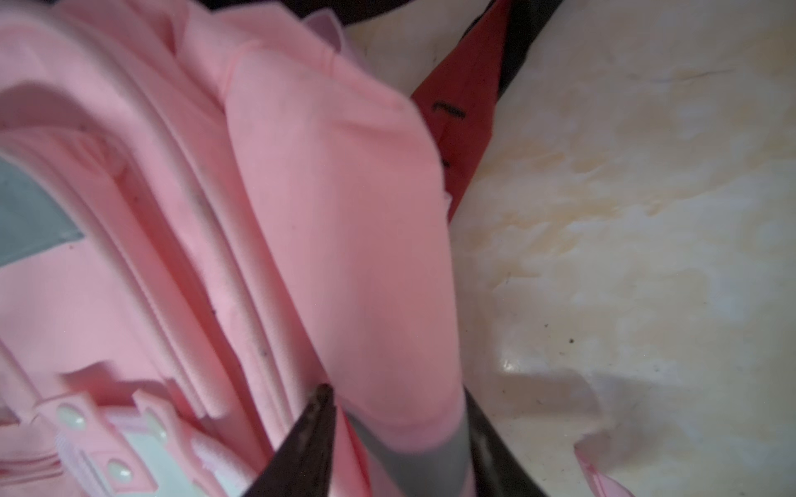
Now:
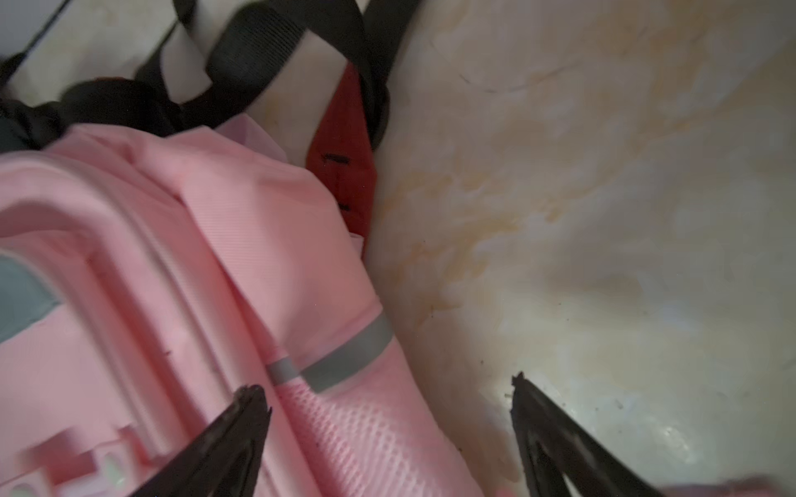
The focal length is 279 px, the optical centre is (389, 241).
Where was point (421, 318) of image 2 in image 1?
[495, 281]
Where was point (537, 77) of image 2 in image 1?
[684, 74]
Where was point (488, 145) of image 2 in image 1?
[613, 132]
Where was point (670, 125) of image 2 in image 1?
[790, 150]
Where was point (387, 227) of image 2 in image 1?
[480, 191]
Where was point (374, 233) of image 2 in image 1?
[467, 195]
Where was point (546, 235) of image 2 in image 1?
[642, 226]
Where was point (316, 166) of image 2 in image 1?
[425, 111]
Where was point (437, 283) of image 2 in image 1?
[520, 252]
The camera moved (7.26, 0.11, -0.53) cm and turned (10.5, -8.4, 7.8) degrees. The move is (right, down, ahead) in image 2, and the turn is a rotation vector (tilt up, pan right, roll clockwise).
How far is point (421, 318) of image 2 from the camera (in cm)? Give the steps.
Match in image 1: (495, 281)
Lens distortion: small
With the camera's turn undone = (495, 281) rotated by (-10.5, 8.4, -7.8) degrees = (560, 320)
Parallax in x = 560 − 421 = 139 px
Pixels from centre = 560 − 389 = 171 px
Depth = (focal length × move right − pixels from centre × move ahead) ÷ parallax = (279 × 7.26 − 171 × (-0.53)) ÷ 139 = (2025.54 − (-90.63)) ÷ 139 = 2116.17 ÷ 139 = 15.2 cm
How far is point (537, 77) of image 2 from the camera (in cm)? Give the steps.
Match in image 1: (684, 74)
Lens distortion: small, but non-square pixels can throw off triangulation
Estimated depth ≈ 11.7 cm
